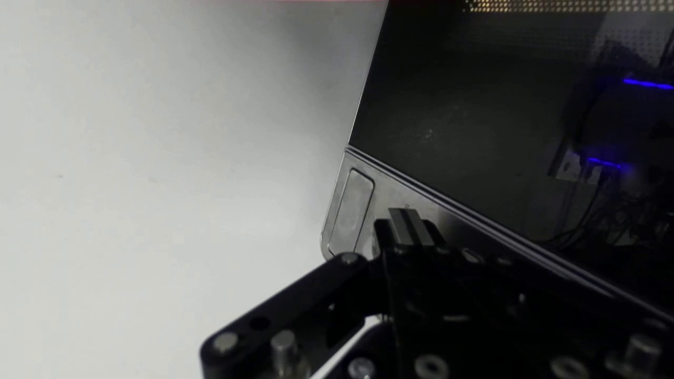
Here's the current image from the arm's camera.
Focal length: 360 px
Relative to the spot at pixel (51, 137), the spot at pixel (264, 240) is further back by 7.8 centimetres.
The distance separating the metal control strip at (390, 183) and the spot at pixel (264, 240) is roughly 9.9 centimetres.
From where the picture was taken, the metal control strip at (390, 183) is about 20.0 centimetres away.
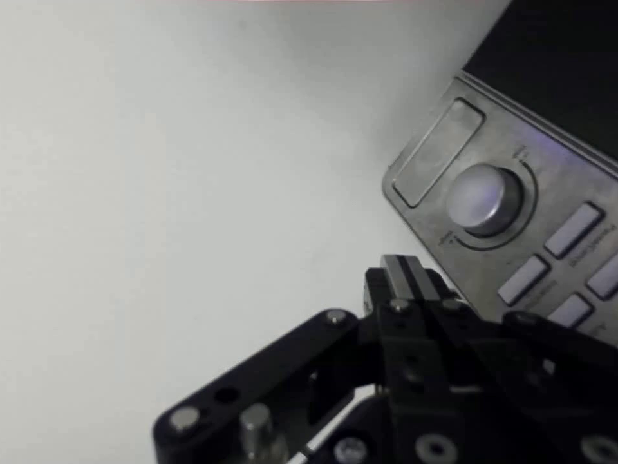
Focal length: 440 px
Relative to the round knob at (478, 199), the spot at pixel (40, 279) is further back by 6.4 centimetres.
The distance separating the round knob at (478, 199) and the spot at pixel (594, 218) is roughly 4.5 centimetres.
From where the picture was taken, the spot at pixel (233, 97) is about 22.5 centimetres away.
